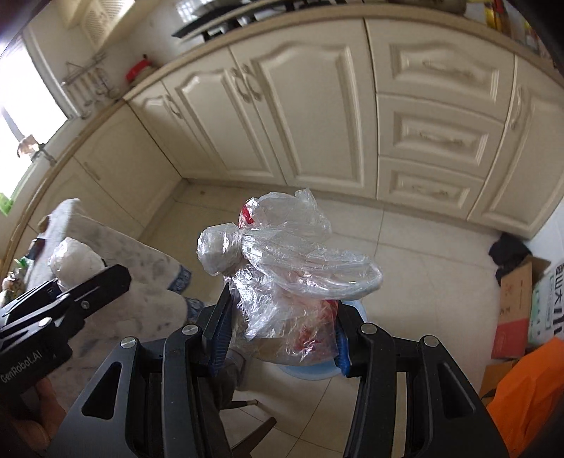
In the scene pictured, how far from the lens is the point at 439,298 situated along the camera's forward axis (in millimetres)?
609

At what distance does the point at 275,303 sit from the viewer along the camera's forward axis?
90 mm

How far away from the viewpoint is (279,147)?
821 millimetres

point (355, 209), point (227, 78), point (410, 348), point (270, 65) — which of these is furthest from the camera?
point (355, 209)

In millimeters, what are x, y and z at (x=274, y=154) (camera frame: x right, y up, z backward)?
(-14, 321, -865)

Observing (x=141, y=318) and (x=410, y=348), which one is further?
(x=141, y=318)

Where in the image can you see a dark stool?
[240, 405]

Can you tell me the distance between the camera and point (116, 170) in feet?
3.098

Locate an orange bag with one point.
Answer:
(527, 393)

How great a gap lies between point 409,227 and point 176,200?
1.372 metres

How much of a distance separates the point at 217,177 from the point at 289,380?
1.083 metres

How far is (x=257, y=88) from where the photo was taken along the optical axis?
0.607m

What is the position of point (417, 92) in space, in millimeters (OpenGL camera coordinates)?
(366, 362, -394)

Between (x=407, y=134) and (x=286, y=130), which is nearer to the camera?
(x=407, y=134)

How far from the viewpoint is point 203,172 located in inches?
47.69

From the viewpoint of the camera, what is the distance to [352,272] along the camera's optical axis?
0.088 meters

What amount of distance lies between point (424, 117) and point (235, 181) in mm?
975

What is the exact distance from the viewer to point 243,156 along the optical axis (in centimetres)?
95.6

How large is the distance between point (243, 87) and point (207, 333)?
2.510ft
